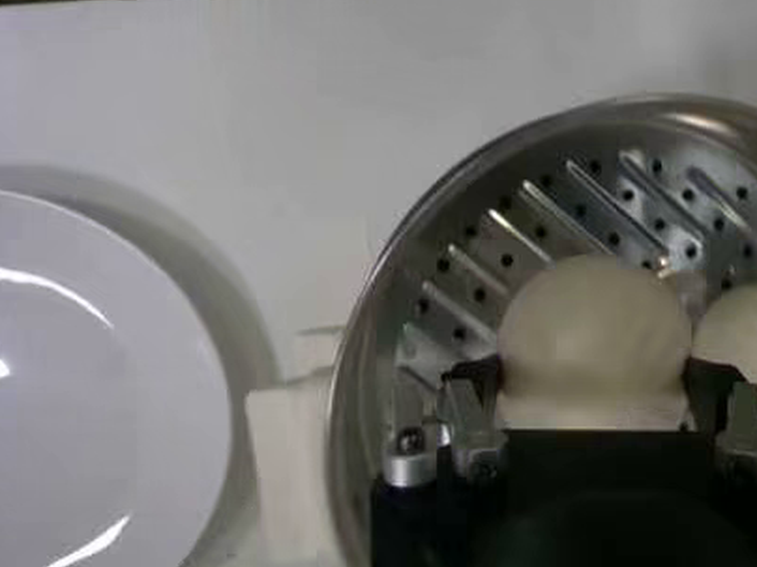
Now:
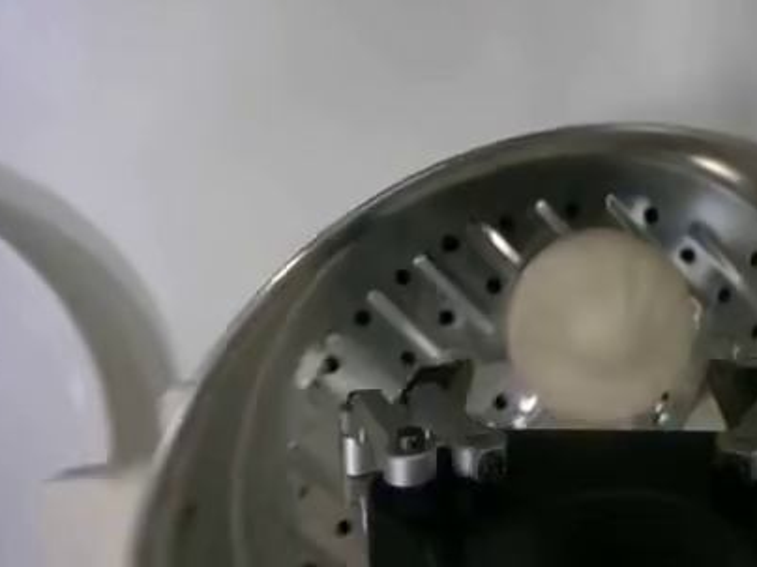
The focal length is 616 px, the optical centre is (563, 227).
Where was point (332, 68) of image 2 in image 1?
[373, 73]
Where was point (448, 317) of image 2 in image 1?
[508, 260]
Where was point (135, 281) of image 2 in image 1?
[230, 268]
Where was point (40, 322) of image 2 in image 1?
[161, 307]
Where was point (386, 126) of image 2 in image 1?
[423, 118]
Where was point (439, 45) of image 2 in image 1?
[460, 45]
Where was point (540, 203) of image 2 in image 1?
[571, 165]
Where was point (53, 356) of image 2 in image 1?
[174, 334]
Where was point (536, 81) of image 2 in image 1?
[545, 68]
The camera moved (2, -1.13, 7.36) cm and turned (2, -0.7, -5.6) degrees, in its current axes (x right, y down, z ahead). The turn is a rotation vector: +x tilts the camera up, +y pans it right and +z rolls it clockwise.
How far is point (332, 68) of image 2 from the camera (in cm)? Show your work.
Match in image 1: (373, 73)
Lens distortion: small
Without the rotation = (373, 73) rotated by (-2, 0.7, 5.6) degrees = (397, 79)
Disparity in x = 397 - 332 = 65 px
Pixels from centre = 397 - 563 = -166 px
Depth = (focal length * move right - pixels from centre * move ahead) / disparity = (616 * 2 - (-166) * 7.36) / 65 = (1232 - (-1221.76)) / 65 = 2453.76 / 65 = 37.8 cm
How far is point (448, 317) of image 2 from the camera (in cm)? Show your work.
Match in image 1: (508, 260)
Lens distortion: small
Without the rotation = (508, 260) rotated by (-2, 0.7, 5.6) degrees = (511, 276)
Disparity in x = 511 - 448 = 63 px
Pixels from centre = 511 - 563 = -52 px
Depth = (focal length * move right - pixels from centre * move ahead) / disparity = (616 * 2 - (-52) * 7.36) / 63 = (1232 - (-382.72)) / 63 = 1614.72 / 63 = 25.6 cm
